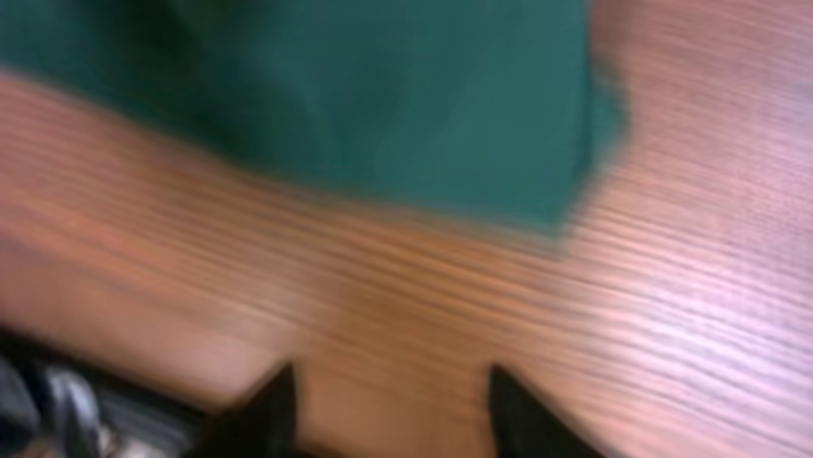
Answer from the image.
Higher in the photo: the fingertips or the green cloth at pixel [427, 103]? the green cloth at pixel [427, 103]
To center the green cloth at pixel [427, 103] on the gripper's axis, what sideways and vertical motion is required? right: 8 millimetres, up: 50 millimetres
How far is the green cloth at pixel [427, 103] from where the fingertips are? 95 millimetres
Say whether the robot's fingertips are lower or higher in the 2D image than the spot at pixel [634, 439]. higher
